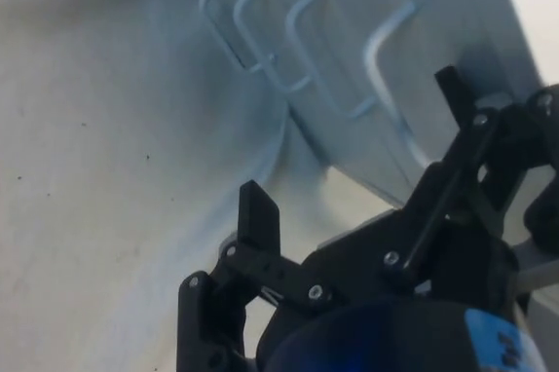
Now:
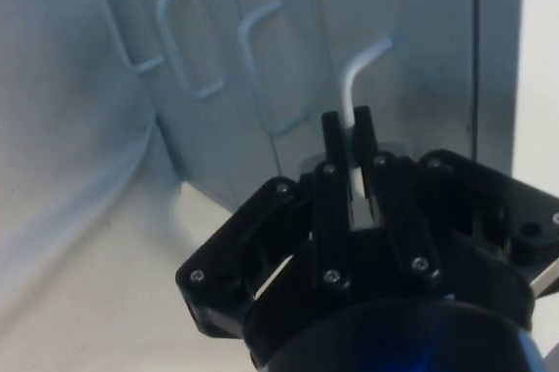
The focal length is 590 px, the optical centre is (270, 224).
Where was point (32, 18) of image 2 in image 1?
[159, 46]
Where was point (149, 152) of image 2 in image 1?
[287, 145]
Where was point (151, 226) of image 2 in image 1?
[302, 214]
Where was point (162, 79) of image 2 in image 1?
[279, 75]
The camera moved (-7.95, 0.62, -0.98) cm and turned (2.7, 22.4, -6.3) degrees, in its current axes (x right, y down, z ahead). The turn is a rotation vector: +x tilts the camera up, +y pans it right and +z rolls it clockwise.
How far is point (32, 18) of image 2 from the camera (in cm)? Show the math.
Match in image 1: (159, 46)
Lens distortion: small
Without the rotation = (159, 46) rotated by (-2.7, -22.4, 6.3) degrees = (-86, 23)
Parallax in x = -86 - 32 = -118 px
Pixels from centre = -86 - 270 = -356 px
Depth = (focal length · move right - pixels from centre · move ahead) / parallax = (590 · (-7.95) - (-356) · (-0.98)) / (-118) = (-4690.5 - 348.88) / (-118) = -5039.38 / (-118) = 42.7 cm
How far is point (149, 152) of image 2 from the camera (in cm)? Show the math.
Match in image 1: (287, 145)
Lens distortion: small
Without the rotation = (287, 145) rotated by (-2.7, -22.4, 6.3) degrees = (55, 158)
Parallax in x = 55 - 149 = -94 px
Pixels from centre = 55 - 270 = -215 px
Depth = (focal length · move right - pixels from centre · move ahead) / parallax = (590 · (-7.95) - (-215) · (-0.98)) / (-94) = (-4690.5 - 210.7) / (-94) = -4901.2 / (-94) = 52.1 cm
